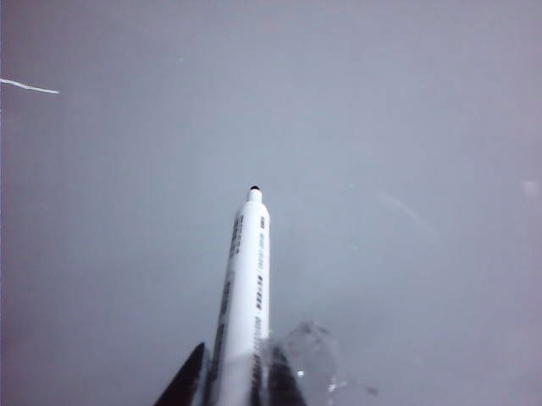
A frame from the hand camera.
From the look of it, pixel (385, 366) is 10 in from the camera.
The camera is separated from pixel (200, 94) by 13 in.
Given pixel (384, 384) and pixel (145, 41), the farther one from the lens is pixel (145, 41).
From the look of it, pixel (224, 380) is 3 in from the camera.
